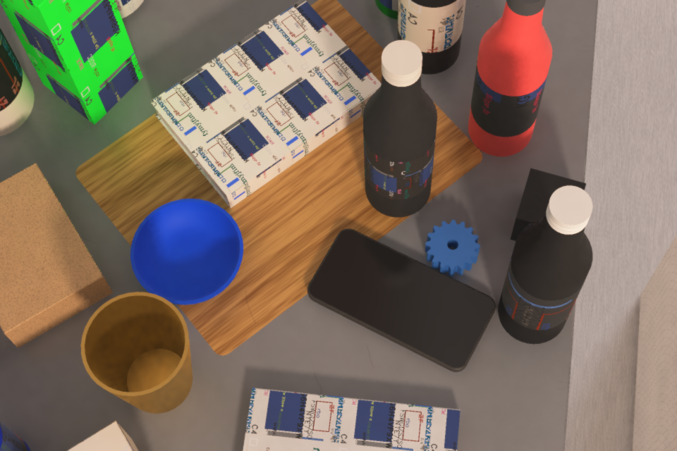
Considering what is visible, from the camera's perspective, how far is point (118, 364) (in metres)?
1.015

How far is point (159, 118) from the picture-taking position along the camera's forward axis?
3.720 feet

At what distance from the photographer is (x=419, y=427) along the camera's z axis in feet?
3.287

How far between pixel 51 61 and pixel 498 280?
43.7cm

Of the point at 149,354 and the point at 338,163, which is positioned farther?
the point at 338,163

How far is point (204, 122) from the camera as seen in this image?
3.612 feet

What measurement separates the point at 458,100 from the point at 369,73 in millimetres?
89

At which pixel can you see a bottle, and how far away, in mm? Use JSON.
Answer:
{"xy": [510, 79], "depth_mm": 979}

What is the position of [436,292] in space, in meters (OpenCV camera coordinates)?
(0.086, 0.058, 1.051)

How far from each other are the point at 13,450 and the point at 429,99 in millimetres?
435

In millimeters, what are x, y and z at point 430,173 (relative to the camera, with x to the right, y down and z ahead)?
(80, -45, 1043)

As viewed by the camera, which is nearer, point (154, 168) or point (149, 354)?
point (149, 354)

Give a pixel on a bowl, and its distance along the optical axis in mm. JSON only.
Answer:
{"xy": [187, 251], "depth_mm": 1078}

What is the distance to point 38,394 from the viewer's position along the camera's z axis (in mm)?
1036

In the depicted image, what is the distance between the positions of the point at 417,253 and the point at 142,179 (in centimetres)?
26.2

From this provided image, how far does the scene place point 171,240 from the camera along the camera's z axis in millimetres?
1082

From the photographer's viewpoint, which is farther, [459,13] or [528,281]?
[459,13]

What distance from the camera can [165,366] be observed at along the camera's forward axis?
1038mm

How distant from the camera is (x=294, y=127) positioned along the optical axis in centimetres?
109.6
